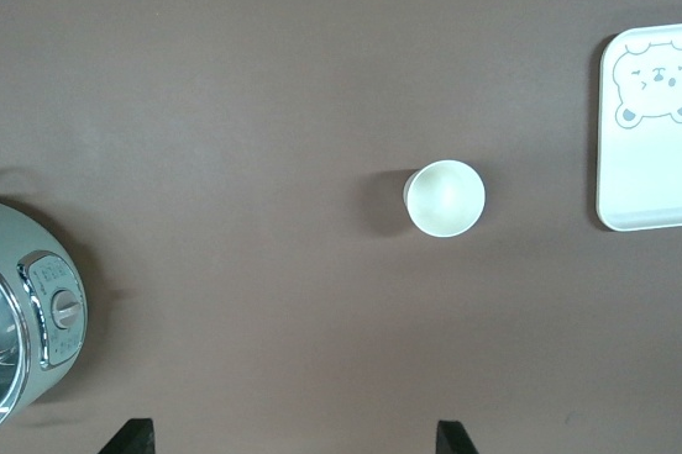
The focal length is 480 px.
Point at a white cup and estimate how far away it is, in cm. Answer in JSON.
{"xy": [442, 193], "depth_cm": 50.3}
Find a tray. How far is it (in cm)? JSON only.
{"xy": [657, 111], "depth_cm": 53.7}
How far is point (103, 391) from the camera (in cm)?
60.3
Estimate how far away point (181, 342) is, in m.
0.591
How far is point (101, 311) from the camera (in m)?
0.581
